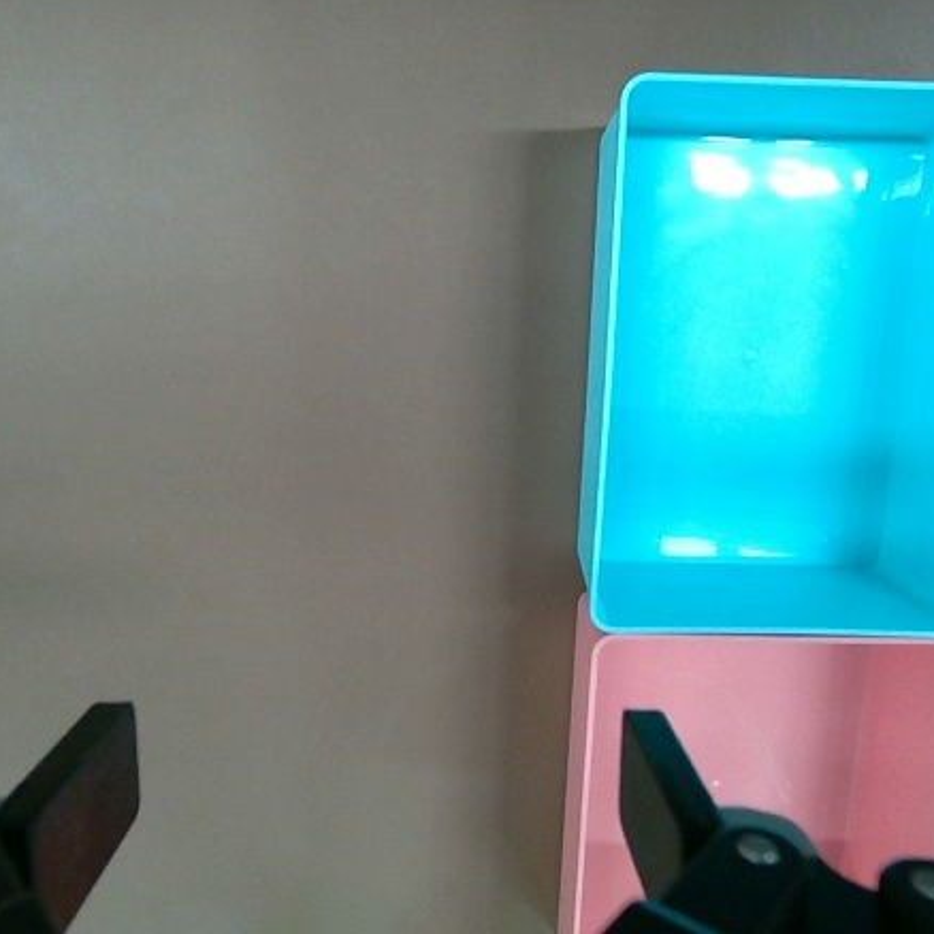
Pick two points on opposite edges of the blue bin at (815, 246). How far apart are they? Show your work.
Actual span: about 31.9 cm
Edges: (800, 632), (831, 81)
Span in pixels = sqrt((831 - 800)^2 + (632 - 81)^2) = 552 px
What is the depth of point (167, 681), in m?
0.606
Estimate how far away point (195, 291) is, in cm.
55.7
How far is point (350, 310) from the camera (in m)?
0.561
